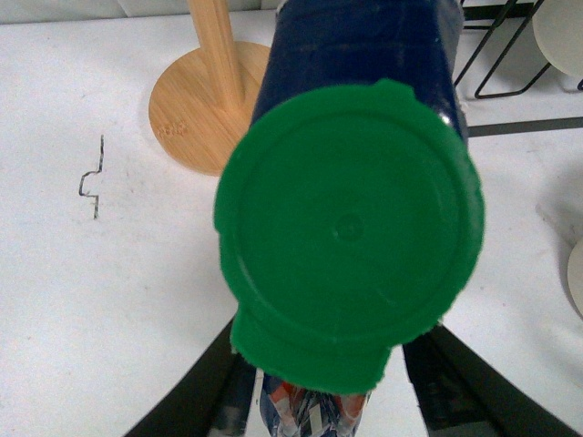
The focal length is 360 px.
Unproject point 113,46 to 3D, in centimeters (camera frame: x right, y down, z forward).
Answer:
(-15.5, -15.5, 31.4)

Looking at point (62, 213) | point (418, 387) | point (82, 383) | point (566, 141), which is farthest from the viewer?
point (566, 141)

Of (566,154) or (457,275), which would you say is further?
(566,154)

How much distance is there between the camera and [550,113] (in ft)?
0.93

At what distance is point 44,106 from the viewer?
0.959 ft

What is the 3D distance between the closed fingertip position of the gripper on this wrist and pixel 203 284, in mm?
154

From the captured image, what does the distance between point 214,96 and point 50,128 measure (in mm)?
133

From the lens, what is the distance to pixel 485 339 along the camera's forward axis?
8.90 inches

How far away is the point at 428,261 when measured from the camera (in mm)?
53

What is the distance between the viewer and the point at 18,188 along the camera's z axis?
26.6 cm

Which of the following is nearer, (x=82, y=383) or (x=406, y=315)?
(x=406, y=315)

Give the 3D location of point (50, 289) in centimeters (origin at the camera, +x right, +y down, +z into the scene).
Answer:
(-15.9, 4.3, 23.8)

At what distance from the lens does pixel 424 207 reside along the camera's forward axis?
51 mm

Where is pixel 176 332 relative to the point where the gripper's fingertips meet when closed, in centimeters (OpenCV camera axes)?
(-8.1, 4.7, 12.7)

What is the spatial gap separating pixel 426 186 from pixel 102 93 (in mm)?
319

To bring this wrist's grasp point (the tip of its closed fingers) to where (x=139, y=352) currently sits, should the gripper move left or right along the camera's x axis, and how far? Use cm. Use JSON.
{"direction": "left", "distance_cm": 10.3}

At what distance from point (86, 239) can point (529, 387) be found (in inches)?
11.82

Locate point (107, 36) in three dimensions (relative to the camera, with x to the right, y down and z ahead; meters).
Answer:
(-0.162, -0.166, 0.318)

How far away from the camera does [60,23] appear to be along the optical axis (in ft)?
1.06

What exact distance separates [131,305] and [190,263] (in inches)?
1.79

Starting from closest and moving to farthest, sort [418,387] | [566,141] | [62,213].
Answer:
[418,387], [62,213], [566,141]

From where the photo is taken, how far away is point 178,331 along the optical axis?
0.23 metres

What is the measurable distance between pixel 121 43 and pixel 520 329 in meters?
0.38

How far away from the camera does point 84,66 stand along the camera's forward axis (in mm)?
307

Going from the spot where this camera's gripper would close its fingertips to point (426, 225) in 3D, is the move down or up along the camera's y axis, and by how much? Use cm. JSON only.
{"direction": "up", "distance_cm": 2.1}

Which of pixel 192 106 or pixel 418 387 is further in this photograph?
pixel 192 106

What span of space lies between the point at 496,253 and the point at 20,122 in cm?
37.1
